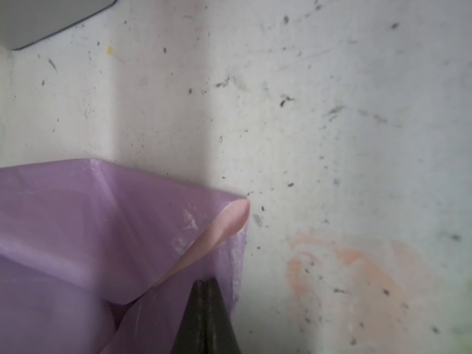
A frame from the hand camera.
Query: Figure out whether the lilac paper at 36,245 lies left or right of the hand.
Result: left
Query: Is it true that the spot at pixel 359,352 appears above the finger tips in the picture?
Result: no
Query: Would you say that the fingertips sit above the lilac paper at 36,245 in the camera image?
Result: no
